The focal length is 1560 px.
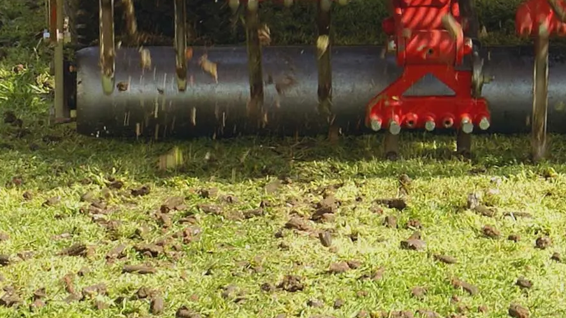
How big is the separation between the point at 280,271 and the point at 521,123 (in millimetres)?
1671

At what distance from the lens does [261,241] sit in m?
6.12

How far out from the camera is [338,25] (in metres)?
8.71

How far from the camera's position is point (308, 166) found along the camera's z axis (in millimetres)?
6849

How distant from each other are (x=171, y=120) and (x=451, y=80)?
1271mm

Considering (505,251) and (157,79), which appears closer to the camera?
(505,251)

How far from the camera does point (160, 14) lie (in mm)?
8269

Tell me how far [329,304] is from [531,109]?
5.91 feet

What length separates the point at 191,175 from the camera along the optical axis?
6814 mm

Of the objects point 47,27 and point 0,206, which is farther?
point 47,27

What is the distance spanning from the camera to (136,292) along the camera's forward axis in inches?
224

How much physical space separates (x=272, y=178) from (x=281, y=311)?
1282 millimetres

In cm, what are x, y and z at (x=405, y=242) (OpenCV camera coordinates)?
(47, 32, 605)

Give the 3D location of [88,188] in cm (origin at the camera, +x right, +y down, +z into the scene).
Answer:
(-82, 12, 668)

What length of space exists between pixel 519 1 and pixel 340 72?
2.59 meters

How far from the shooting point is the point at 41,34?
8.72m

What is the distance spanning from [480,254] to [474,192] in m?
0.60

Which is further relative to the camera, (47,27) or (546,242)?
(47,27)

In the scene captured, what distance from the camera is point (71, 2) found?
739cm

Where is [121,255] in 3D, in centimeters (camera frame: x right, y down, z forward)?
(-61, 37, 601)

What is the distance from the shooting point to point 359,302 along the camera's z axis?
220 inches
